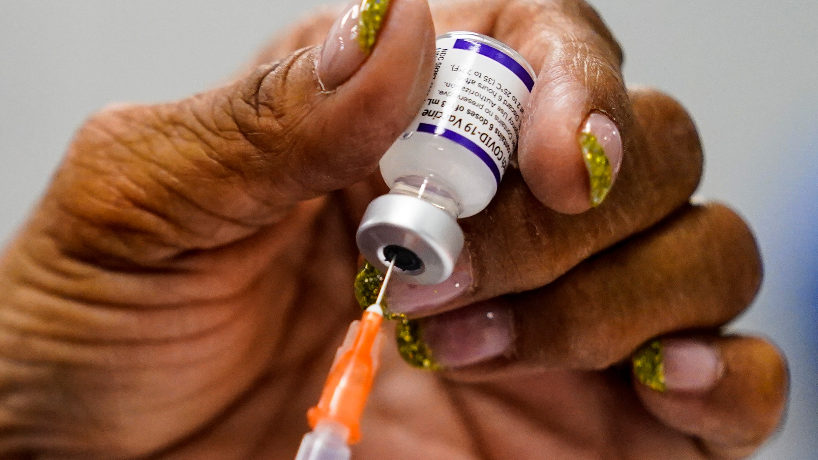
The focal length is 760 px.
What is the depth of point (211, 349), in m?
0.130
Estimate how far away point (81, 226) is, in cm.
11.3
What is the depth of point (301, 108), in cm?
9.9
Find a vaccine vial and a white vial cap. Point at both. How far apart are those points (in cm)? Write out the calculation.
Vaccine vial: at (447, 157), depth ≈ 9.6 cm
White vial cap: at (411, 238), depth ≈ 9.3 cm
Difference across the image ≈ 1.1 cm
Depth difference = 9.6 - 9.3 = 0.3 cm
Distance = sqrt(difference across the image^2 + depth difference^2) = sqrt(1.1^2 + 0.3^2) = 1.1 cm
